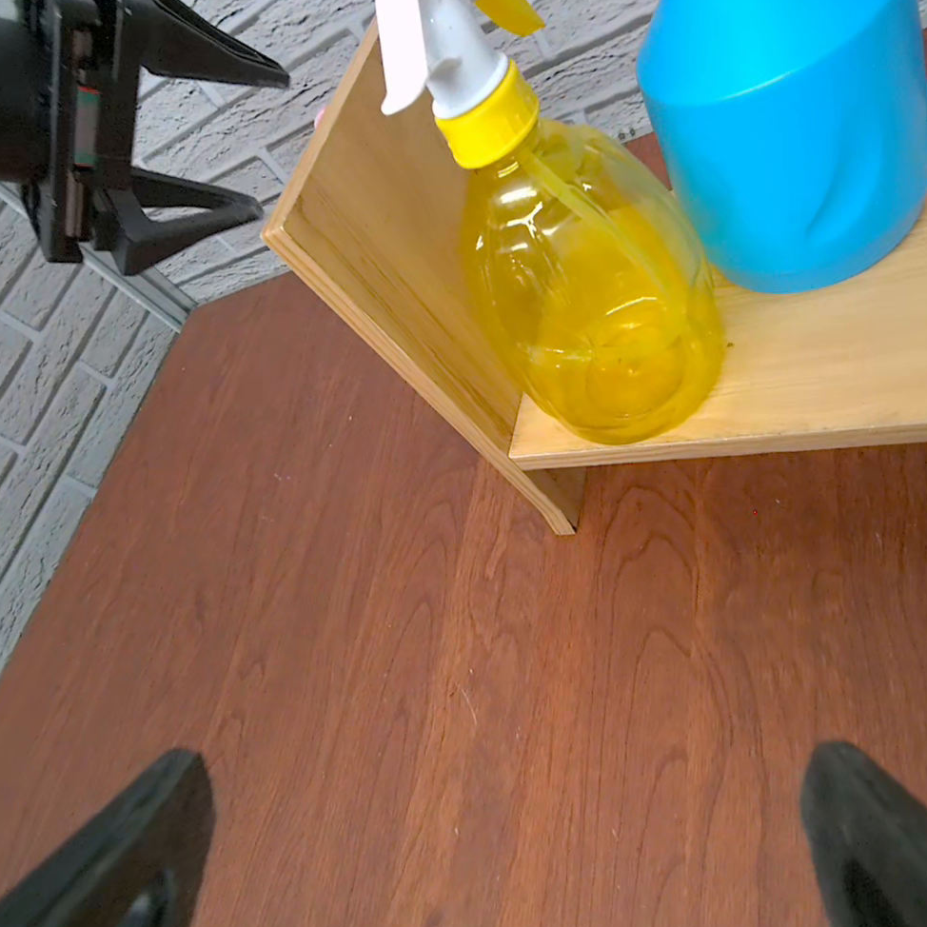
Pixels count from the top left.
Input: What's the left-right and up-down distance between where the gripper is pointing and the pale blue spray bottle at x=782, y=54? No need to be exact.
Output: Go 83mm right and 94mm up.
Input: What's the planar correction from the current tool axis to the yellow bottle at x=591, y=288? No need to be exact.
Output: The gripper should go 26mm right and 24mm up.
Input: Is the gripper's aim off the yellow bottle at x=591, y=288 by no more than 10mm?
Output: No
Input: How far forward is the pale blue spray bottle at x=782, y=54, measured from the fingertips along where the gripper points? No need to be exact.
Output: It's 166mm.
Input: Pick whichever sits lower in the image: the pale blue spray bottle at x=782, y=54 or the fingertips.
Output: In the image, the fingertips appear lower than the pale blue spray bottle at x=782, y=54.
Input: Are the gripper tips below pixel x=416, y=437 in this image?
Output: Yes.
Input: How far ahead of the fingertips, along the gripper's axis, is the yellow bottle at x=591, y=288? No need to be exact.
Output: 162mm or so.
